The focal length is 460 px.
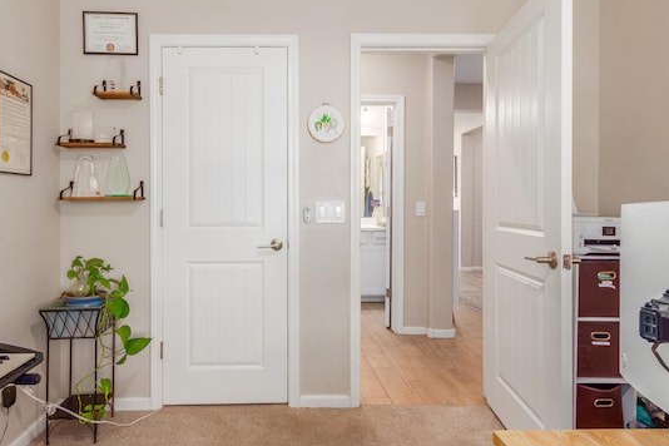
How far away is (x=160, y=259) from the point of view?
8.47 ft

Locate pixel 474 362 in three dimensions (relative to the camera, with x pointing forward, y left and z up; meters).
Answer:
(3.51, -1.04, -1.05)

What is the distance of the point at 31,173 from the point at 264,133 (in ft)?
4.00

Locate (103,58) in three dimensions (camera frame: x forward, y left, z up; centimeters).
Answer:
(251, 131, 93)

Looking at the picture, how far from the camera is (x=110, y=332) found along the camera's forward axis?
2538mm

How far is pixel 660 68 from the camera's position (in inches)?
87.4

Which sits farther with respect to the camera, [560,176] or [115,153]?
[115,153]

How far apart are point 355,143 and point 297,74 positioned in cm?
52

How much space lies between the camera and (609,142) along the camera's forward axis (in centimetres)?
260

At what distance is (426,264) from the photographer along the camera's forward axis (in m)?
4.18

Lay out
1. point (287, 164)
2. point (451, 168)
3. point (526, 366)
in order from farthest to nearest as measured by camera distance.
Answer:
point (451, 168) > point (287, 164) > point (526, 366)

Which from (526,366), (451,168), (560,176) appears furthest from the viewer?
(451,168)

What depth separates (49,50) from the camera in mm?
2374

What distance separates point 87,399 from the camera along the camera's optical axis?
2427 millimetres

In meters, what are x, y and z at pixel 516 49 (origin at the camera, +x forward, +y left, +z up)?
(2.28, -0.89, 0.85)

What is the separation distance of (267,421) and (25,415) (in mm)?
1190

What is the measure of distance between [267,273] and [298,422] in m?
0.82

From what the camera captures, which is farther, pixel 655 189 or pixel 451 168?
pixel 451 168

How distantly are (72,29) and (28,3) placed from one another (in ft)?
1.03

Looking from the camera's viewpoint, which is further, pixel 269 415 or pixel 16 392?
pixel 269 415

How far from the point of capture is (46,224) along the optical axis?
2375 mm

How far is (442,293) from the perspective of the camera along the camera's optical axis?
4125mm

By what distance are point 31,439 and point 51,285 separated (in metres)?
0.77
